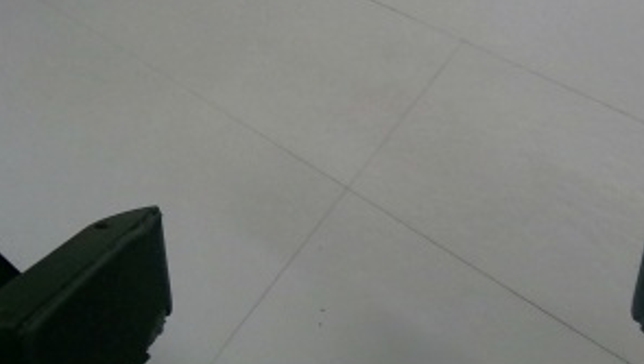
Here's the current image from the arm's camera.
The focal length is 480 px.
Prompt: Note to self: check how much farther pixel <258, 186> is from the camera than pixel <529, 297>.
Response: about 4.1cm

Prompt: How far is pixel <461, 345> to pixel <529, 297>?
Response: about 3.1cm

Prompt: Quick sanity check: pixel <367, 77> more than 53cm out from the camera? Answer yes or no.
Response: no

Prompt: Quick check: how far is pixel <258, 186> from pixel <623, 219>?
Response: about 14.8cm

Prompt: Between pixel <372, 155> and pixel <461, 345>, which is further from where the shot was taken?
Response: pixel <372, 155>

